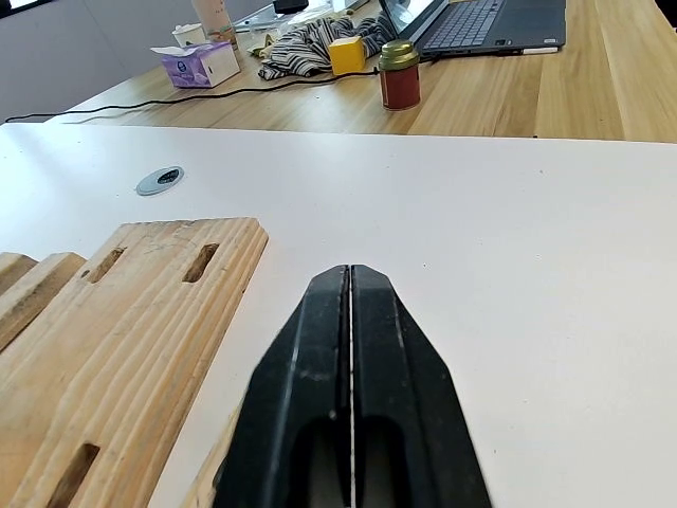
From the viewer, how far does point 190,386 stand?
195mm

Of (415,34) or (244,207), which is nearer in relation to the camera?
(244,207)

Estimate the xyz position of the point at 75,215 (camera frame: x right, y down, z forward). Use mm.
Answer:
(-326, -58, 388)

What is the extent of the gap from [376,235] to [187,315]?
5.92 inches

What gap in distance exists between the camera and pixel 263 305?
9.25 inches

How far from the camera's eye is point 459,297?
20.9cm

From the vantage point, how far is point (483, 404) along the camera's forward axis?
6.43 inches

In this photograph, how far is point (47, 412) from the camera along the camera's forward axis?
173 millimetres

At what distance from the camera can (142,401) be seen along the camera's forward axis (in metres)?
0.173

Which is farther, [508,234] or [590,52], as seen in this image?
[590,52]

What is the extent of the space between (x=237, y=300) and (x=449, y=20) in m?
0.727

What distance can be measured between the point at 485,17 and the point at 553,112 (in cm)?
40.7

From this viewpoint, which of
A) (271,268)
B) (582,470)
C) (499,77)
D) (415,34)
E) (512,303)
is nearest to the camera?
(582,470)

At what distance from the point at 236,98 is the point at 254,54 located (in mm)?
301

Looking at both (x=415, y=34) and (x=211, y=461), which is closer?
(x=211, y=461)

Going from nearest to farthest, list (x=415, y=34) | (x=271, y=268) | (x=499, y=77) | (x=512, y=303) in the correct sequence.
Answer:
(x=512, y=303), (x=271, y=268), (x=499, y=77), (x=415, y=34)

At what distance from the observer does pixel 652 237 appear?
21.2cm

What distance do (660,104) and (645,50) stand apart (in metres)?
0.180

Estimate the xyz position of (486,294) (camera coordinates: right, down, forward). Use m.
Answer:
(0.090, 0.020, 0.207)

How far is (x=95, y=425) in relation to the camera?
0.540ft

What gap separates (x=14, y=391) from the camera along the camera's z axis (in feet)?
0.610

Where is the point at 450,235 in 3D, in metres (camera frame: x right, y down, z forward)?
(0.081, -0.022, 0.248)

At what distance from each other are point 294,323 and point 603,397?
0.168 m
